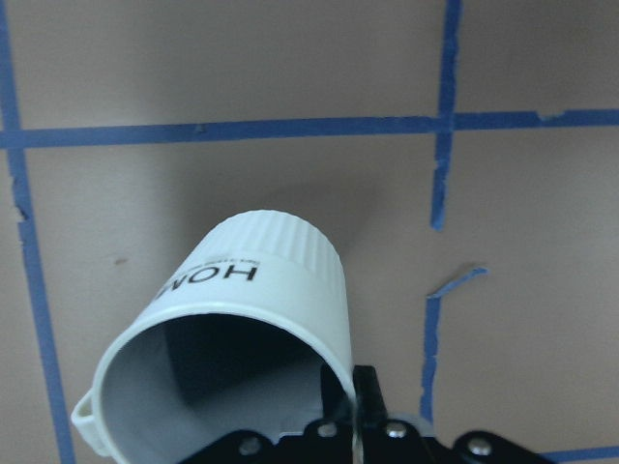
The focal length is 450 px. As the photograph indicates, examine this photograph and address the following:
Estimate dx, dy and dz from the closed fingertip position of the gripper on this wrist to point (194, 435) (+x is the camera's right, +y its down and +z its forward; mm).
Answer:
(-57, 19, 9)

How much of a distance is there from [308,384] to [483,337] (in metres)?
0.146

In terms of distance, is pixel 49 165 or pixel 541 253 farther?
pixel 541 253

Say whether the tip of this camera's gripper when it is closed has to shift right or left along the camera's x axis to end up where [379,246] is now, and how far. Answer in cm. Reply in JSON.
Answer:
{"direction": "right", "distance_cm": 2.9}

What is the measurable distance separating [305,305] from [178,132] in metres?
0.154

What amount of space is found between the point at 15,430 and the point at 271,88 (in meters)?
0.271

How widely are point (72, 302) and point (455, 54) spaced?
0.867ft

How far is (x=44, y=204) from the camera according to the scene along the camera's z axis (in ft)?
0.833

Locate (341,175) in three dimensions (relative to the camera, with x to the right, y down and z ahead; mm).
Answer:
(17, -34, 260)

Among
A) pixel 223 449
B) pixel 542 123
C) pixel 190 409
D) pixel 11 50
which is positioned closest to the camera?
pixel 223 449

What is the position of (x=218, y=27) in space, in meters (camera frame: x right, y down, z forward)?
(-0.050, -0.109, 0.237)

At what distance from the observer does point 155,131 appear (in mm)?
248

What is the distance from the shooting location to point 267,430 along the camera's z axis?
0.178 m

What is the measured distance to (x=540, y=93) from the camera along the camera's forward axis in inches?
10.06

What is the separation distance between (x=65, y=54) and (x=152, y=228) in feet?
0.334

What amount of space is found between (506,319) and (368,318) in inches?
3.55

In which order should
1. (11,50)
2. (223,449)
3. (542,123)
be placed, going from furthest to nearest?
(542,123) > (11,50) > (223,449)

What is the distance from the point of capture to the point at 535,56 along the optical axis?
0.250 meters

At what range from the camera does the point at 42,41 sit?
0.233 m

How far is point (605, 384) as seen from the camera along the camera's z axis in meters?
0.307

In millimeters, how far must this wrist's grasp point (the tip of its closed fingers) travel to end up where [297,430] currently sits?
32

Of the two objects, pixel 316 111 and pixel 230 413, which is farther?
pixel 316 111

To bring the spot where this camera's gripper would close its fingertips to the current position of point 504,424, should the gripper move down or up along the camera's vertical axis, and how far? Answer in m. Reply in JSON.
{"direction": "down", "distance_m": 0.075}

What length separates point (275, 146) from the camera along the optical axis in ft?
0.832

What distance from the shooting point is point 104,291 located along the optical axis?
26.9 centimetres

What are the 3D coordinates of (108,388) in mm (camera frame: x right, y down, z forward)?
(-63, 48, 139)

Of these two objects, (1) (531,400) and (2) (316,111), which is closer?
(2) (316,111)
